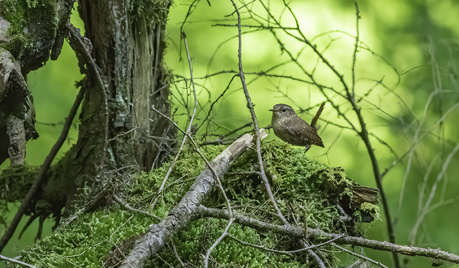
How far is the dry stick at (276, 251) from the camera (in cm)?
552.3
